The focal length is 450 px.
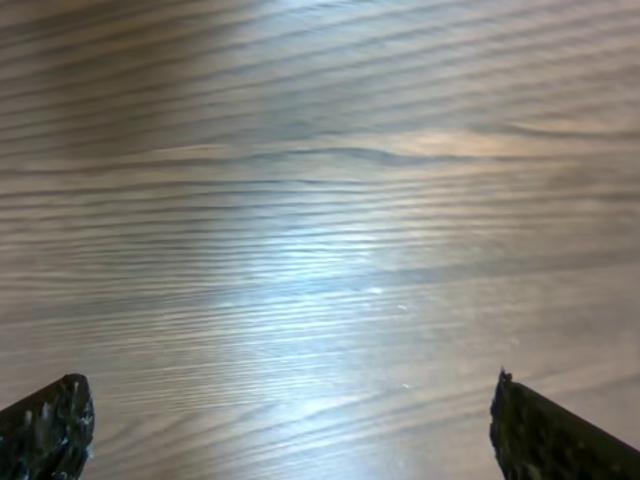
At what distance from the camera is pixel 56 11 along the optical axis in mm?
150

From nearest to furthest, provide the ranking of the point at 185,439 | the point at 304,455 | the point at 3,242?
the point at 3,242 < the point at 185,439 < the point at 304,455

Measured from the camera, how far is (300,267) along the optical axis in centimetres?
22.1

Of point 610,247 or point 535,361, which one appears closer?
point 610,247

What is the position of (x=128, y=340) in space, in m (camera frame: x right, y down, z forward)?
(-0.100, 0.053, 0.230)

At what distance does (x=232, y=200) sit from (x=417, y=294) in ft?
0.360

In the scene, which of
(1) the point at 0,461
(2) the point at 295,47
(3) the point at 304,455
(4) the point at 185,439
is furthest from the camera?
(3) the point at 304,455

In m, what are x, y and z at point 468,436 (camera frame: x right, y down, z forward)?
(0.103, 0.137, 0.316)

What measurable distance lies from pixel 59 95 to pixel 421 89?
140 millimetres

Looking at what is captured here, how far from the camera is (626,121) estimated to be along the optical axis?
204mm

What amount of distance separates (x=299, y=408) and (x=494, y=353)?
0.123 meters

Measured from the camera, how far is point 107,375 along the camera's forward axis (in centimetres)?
24.1

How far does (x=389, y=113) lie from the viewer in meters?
0.186

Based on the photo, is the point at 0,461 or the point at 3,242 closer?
the point at 0,461

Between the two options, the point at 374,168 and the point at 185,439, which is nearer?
the point at 374,168

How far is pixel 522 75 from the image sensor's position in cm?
18.6

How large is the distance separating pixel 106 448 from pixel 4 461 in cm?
24.4

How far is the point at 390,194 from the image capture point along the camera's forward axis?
0.207 metres

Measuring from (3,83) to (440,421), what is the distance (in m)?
0.301

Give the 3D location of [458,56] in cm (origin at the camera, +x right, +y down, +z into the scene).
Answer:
(5.4, -7.2, 17.8)

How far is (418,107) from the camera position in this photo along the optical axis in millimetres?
187

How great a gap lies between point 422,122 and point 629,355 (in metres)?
0.221

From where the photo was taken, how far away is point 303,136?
0.186m
